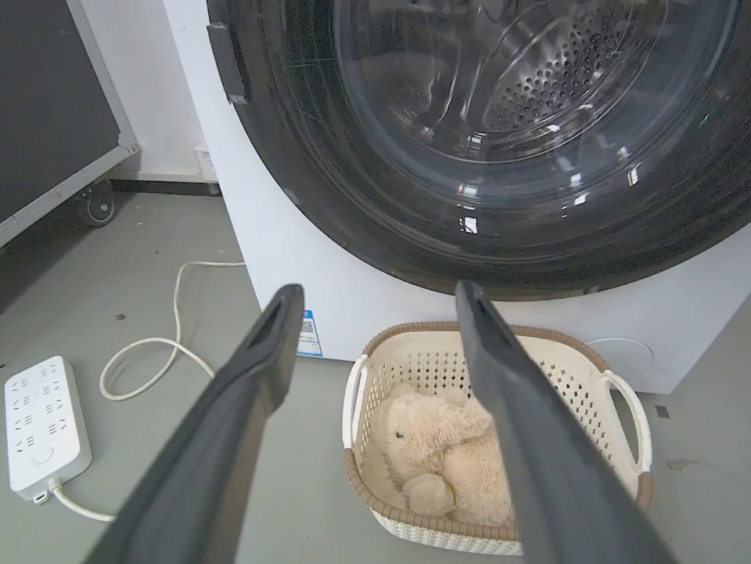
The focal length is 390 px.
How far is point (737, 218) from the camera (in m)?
0.31
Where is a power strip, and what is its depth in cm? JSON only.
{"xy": [44, 416], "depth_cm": 57.1}
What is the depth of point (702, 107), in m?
0.30
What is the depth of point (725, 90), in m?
0.28
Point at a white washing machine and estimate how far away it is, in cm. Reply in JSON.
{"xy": [569, 151], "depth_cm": 38.4}
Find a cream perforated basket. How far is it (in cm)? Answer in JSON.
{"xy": [412, 355], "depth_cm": 52.3}
